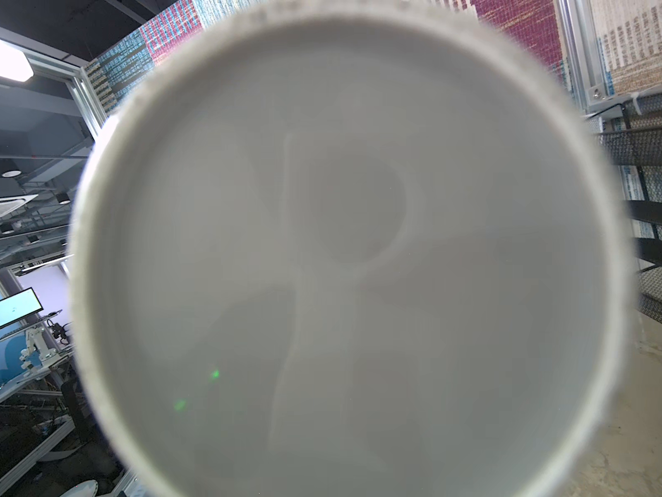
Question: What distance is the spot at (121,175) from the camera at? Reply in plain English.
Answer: 3.9 cm from the camera.

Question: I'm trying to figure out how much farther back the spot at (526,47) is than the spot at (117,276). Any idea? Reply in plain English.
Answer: About 52.7 cm further away.

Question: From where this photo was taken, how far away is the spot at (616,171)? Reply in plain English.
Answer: About 56.7 cm from the camera.

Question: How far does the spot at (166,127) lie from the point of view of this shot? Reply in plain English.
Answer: It's 4.0 cm away.

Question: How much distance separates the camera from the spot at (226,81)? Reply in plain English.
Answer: That's 3.9 cm.

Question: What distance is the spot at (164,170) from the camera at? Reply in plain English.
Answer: About 4.2 cm from the camera.

